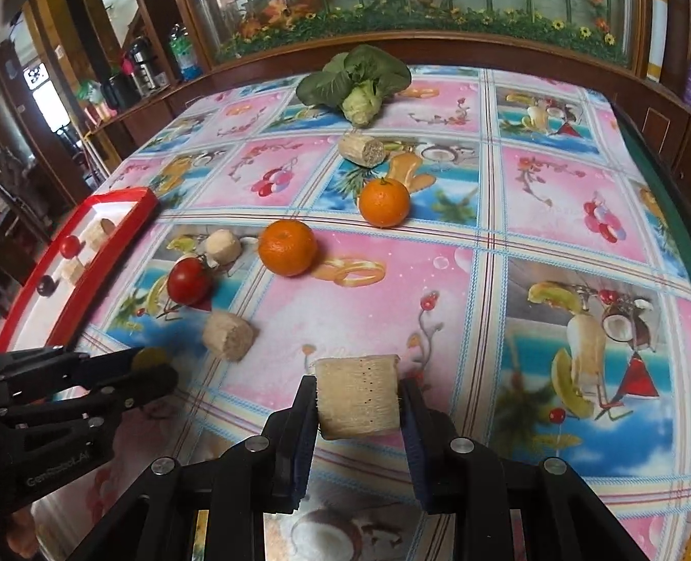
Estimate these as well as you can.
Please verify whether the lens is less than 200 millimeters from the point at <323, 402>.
Yes

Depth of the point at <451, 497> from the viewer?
Looks like 5.9 centimeters.

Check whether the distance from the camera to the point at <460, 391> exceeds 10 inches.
No

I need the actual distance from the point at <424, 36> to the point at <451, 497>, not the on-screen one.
Just about 118.7 centimeters.

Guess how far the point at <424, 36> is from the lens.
80.9 centimeters from the camera.

